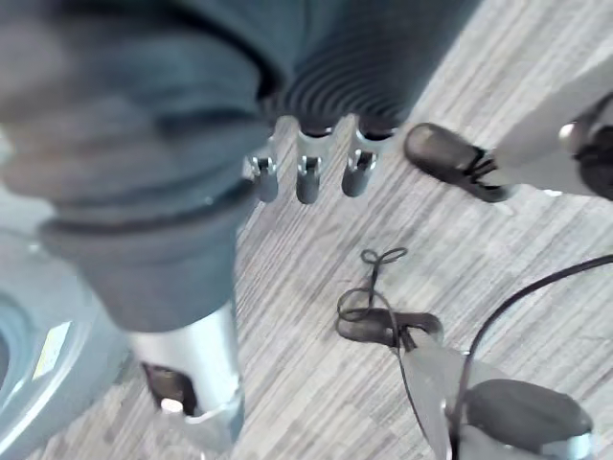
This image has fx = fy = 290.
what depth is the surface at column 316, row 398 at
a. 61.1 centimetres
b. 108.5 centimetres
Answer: a
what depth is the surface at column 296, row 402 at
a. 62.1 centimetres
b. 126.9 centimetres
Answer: a
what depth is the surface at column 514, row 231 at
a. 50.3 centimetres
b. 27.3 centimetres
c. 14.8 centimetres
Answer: a
